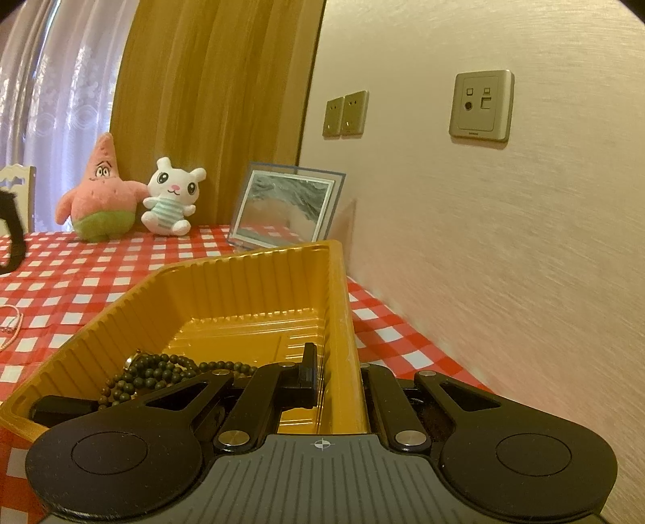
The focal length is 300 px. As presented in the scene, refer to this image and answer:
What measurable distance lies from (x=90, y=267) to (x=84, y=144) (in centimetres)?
124.9

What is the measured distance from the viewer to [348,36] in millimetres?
500

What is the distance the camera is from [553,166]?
197 millimetres

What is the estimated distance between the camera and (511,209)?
0.247 m

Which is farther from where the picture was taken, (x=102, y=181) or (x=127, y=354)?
(x=102, y=181)

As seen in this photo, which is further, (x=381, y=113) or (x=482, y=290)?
(x=381, y=113)

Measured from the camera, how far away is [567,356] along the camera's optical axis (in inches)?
7.50

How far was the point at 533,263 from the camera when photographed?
0.747 ft

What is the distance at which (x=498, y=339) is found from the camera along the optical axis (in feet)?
0.865

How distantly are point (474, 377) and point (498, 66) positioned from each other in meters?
0.346

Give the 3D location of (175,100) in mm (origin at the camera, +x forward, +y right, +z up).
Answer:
(566, -355, 427)

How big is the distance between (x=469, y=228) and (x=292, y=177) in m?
0.340

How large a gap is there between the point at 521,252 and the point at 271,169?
460 mm

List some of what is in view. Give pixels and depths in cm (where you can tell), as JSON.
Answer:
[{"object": "yellow tray", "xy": [343, 306]}, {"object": "dark bead necklace", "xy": [161, 369]}, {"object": "wall", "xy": [504, 226], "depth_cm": 25.7}, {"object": "thin pink-white strand", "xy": [12, 323]}]

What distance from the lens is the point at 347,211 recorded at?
54.4 cm

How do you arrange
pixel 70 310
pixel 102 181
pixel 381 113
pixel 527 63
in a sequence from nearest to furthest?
pixel 527 63
pixel 70 310
pixel 381 113
pixel 102 181

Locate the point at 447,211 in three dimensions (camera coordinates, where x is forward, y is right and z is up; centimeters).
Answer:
(32.8, 14.7, 7.8)

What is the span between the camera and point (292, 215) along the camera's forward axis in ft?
1.709
